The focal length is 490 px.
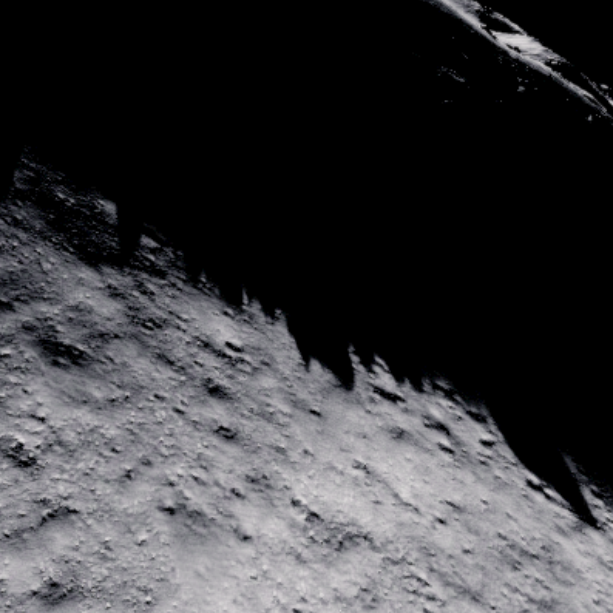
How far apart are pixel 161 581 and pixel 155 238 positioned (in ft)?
25.7

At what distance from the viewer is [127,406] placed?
1008 cm

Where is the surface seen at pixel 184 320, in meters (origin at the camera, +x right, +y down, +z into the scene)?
(-3.02, 0.27, 12.20)

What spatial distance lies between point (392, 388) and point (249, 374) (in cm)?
515

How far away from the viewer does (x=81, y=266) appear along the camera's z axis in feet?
37.0

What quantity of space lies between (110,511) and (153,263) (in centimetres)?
598

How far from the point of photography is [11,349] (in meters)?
9.33

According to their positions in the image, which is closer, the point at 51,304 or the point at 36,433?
the point at 36,433

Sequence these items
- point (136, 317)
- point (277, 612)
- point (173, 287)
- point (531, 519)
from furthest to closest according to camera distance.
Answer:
point (531, 519) > point (173, 287) > point (136, 317) > point (277, 612)

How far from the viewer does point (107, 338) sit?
35.0ft

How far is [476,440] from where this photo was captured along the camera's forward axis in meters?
16.4

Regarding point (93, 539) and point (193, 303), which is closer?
point (93, 539)

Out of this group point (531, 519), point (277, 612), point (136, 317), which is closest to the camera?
point (277, 612)

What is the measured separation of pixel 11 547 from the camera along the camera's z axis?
7720 mm

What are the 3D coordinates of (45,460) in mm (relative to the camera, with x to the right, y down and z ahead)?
(-4393, 2515, 8635)

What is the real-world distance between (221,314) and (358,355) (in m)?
4.73

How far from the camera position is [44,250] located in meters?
10.9

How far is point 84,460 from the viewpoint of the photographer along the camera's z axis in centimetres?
901

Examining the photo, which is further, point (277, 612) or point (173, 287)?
point (173, 287)

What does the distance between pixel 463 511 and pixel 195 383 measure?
7.86 m

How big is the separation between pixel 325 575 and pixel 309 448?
2.58 meters

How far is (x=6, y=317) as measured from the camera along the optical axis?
9610 mm

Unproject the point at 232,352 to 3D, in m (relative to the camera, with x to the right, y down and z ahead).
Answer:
(-1.87, 1.07, 12.53)
